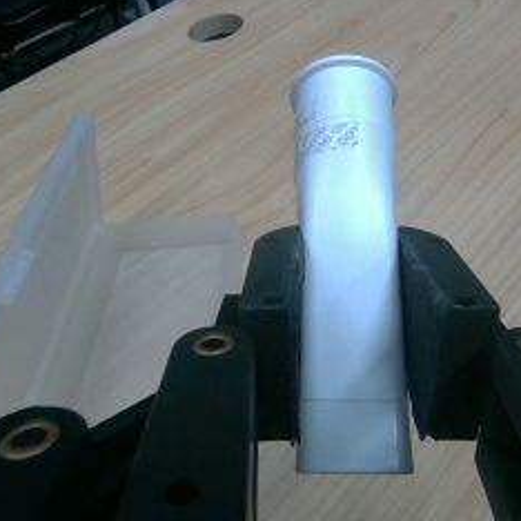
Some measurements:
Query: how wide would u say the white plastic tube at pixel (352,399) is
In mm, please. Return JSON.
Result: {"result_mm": 18}
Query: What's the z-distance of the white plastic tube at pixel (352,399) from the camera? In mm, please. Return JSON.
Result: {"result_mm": 85}
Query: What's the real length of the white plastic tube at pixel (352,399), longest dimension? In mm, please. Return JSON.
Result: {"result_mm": 85}
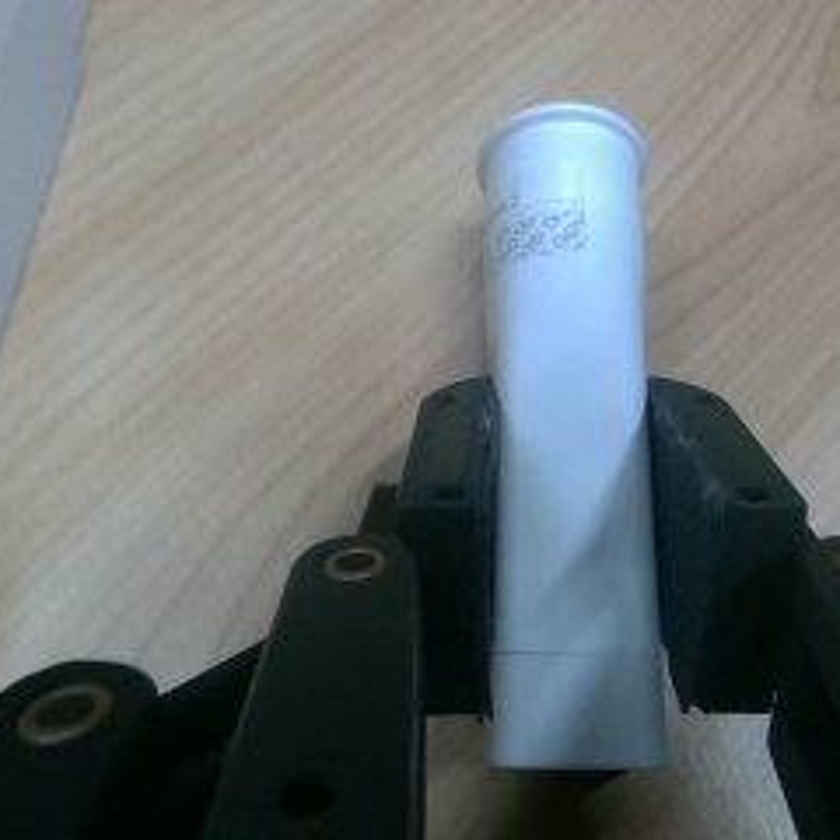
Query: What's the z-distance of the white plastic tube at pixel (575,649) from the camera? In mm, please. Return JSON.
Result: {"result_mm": 82}
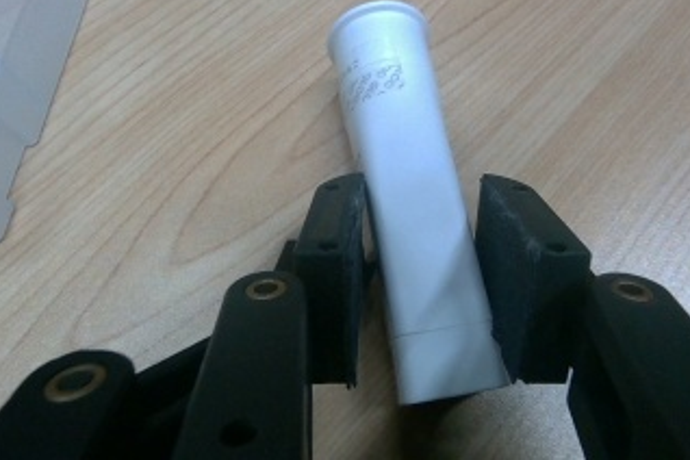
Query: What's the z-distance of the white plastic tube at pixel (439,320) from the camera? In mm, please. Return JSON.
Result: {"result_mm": 84}
